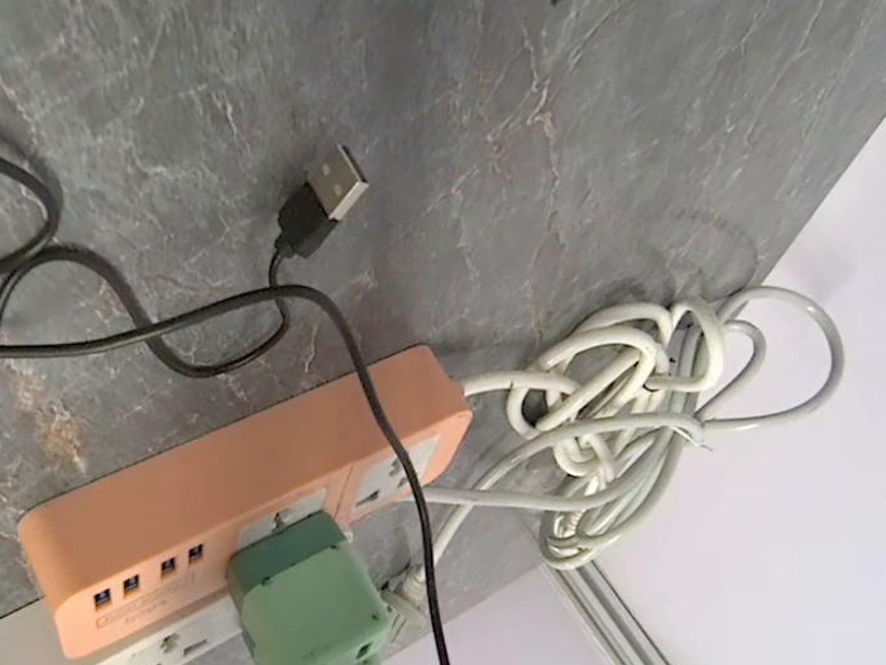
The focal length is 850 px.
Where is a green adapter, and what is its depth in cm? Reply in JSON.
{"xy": [297, 580], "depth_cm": 28.8}
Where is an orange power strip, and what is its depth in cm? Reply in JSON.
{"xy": [129, 549], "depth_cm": 26.1}
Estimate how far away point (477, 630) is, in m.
0.828
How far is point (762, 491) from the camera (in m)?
0.638
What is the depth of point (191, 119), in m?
0.183
